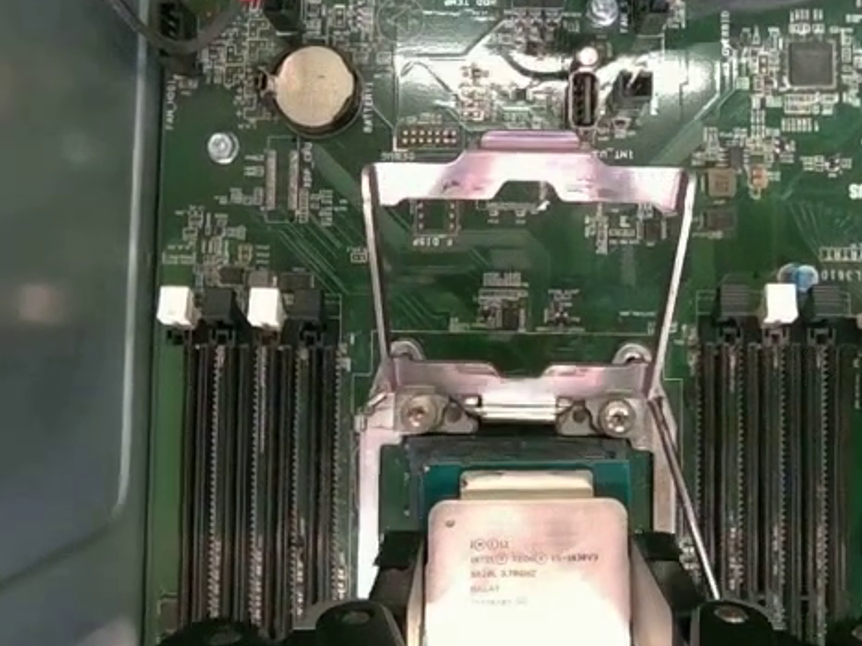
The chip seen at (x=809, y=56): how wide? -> ~0.4in.
